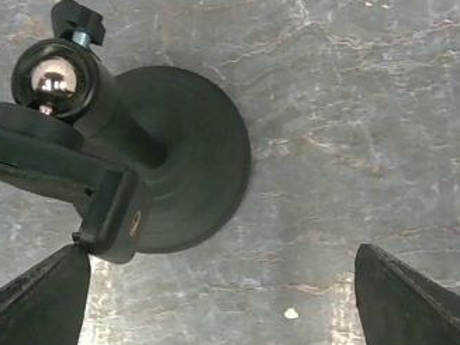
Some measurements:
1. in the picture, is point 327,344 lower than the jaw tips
Yes.
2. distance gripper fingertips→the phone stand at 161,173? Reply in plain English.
It's 16.9cm.
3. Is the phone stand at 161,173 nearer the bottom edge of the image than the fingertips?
No.
